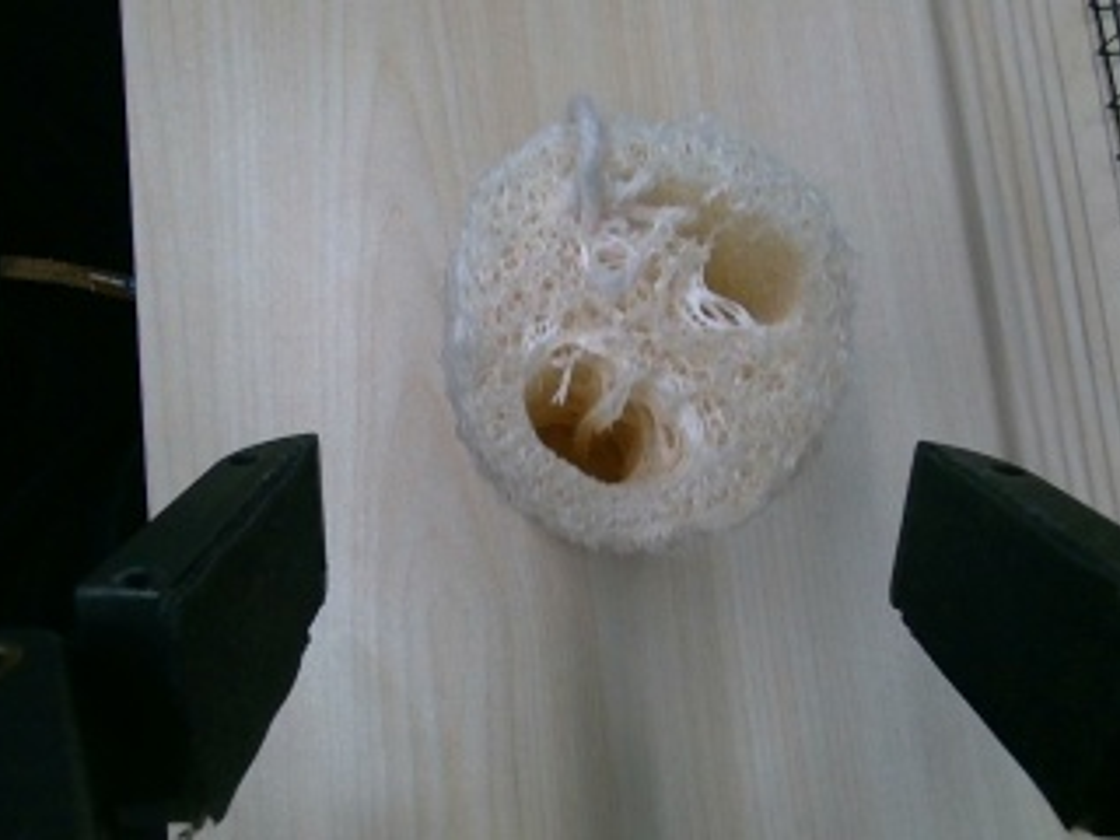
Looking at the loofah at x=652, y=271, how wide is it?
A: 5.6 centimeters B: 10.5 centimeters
A
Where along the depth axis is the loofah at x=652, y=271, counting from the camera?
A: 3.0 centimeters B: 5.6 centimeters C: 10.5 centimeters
C
